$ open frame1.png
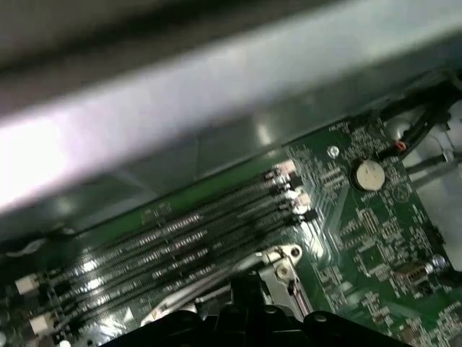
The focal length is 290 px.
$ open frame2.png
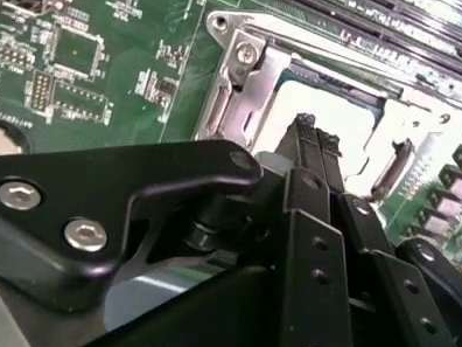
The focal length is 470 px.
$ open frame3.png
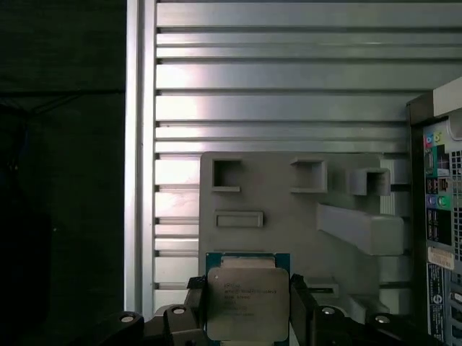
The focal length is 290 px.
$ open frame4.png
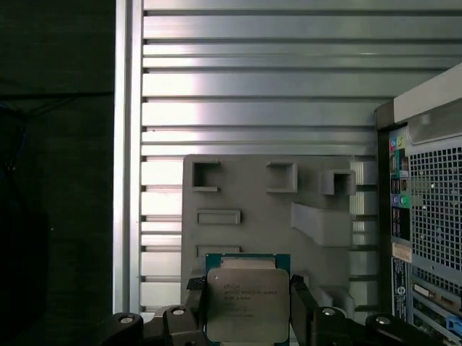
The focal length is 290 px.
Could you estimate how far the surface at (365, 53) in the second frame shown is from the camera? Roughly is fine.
about 16 cm
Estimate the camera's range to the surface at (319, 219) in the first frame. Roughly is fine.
about 18 cm
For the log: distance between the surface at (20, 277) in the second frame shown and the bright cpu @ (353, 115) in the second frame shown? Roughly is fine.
about 13 cm
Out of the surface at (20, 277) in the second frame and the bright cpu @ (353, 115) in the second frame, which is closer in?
the surface at (20, 277) in the second frame
